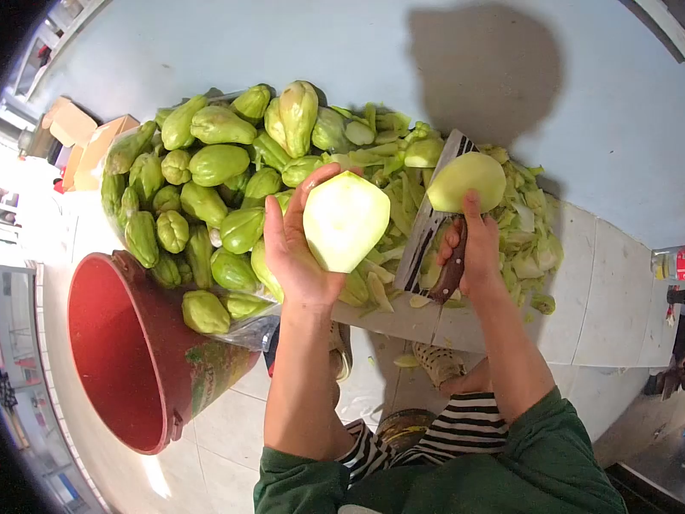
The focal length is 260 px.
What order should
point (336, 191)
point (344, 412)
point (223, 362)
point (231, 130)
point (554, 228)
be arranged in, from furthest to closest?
point (344, 412), point (223, 362), point (554, 228), point (231, 130), point (336, 191)

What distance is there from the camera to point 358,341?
0.821 metres

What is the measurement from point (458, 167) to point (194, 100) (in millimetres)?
481

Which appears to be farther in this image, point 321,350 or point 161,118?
point 161,118

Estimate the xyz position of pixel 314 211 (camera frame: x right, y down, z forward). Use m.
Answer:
(-0.027, -0.042, 0.241)

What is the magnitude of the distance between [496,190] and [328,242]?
0.717ft

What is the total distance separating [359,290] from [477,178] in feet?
0.920

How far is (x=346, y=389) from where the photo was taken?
2.670ft

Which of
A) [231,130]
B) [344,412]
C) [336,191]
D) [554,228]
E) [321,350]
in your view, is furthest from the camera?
[344,412]

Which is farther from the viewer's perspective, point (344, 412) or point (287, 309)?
point (344, 412)

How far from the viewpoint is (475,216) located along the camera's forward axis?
275 millimetres

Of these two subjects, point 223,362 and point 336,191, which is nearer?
point 336,191

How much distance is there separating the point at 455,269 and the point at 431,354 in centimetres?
50.1

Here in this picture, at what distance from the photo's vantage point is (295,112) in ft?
1.250

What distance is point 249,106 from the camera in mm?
408

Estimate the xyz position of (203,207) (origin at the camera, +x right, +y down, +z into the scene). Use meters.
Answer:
(-0.262, -0.090, 0.434)

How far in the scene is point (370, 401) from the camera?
79.3 centimetres

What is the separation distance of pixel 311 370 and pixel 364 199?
0.184 metres

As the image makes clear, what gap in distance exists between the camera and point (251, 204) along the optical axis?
0.478 m

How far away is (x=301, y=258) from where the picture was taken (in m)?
0.247

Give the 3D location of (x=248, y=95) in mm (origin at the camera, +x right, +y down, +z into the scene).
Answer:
(-180, -292, 394)

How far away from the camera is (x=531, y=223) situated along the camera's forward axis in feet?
1.273

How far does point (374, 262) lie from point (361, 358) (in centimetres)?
46.6
